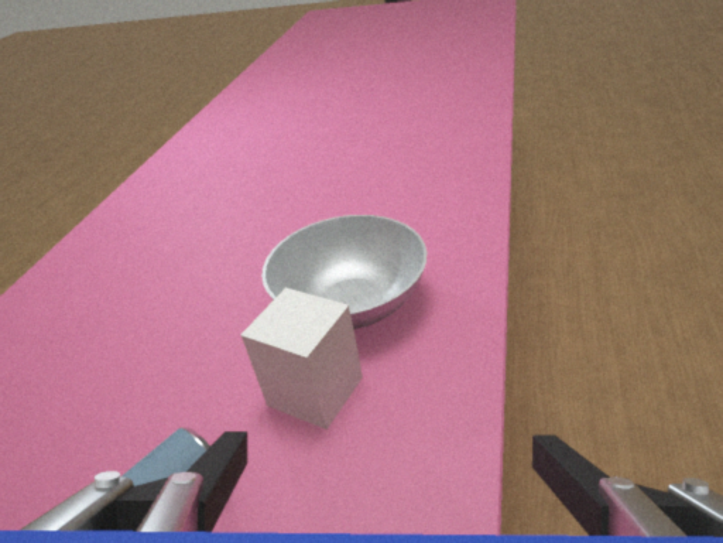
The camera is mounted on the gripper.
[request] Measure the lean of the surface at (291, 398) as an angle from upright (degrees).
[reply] 0 degrees
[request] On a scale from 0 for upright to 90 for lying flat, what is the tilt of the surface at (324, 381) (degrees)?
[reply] 0 degrees
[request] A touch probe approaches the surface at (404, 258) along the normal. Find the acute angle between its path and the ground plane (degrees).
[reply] 35 degrees
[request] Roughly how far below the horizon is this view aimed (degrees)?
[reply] 37 degrees
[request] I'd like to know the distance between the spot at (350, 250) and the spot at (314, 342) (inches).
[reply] 8.3 in
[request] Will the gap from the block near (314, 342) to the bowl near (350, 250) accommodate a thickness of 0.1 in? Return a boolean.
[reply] true
